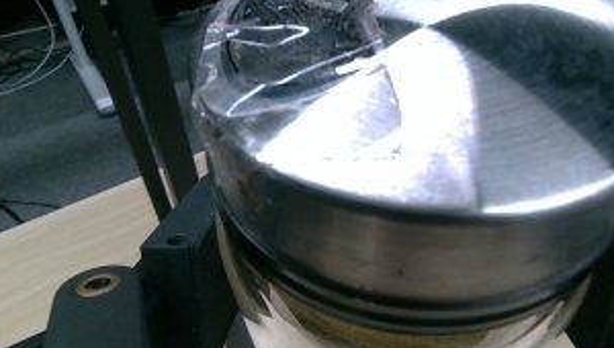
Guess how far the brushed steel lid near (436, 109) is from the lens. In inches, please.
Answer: 2.3
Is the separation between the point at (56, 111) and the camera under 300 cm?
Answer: Yes.
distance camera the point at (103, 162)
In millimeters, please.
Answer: 1428
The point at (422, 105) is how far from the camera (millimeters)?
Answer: 59
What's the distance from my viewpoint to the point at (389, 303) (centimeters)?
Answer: 6.0
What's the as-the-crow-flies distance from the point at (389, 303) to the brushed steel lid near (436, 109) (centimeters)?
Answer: 2.7
